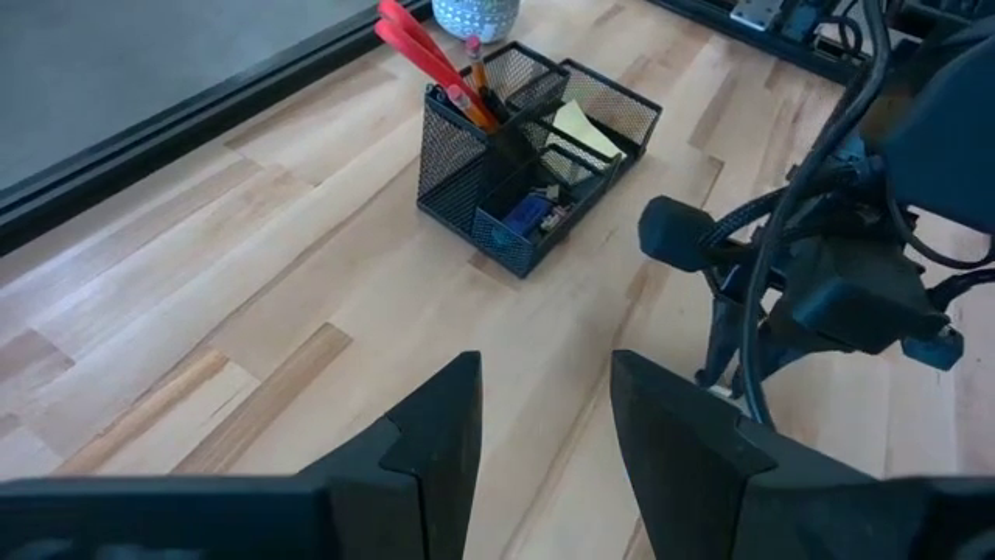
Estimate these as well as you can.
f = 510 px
(1) Should the hand be moved left or right to match up with the orange pencil located at [478, 72]?
Solution: Left.
(2) On the wrist camera, does the arm need to shift up or down to be pointed dead at the orange pencil located at [478, 72]?
Solution: Up.
(3) Report the distance the orange pencil located at [478, 72] lies ahead of the fingertips along the gripper's heading.
Solution: Around 25.6 centimetres.
